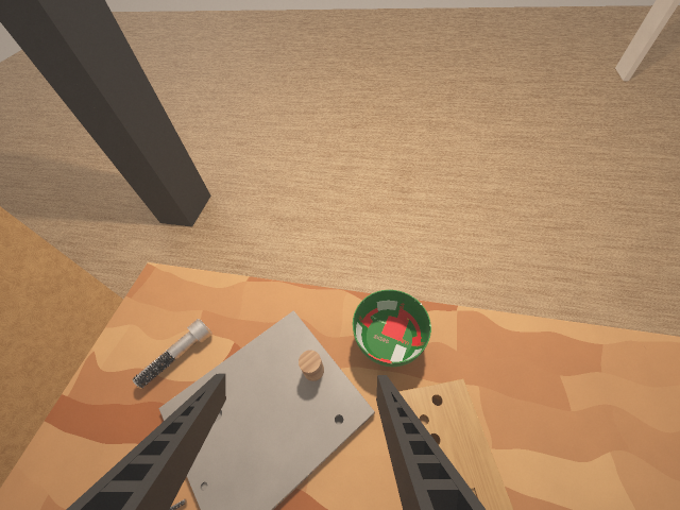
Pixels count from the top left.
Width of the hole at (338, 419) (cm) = 1.1
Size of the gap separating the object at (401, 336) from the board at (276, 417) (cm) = 3.7
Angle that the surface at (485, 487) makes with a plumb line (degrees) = 90
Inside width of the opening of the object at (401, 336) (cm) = 9.8
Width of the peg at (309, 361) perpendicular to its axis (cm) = 2.8
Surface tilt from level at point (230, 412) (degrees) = 0
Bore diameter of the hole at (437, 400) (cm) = 1.2
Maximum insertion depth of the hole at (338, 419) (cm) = 1.2
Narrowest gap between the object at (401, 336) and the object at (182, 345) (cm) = 20.7
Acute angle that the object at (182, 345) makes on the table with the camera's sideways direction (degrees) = 47
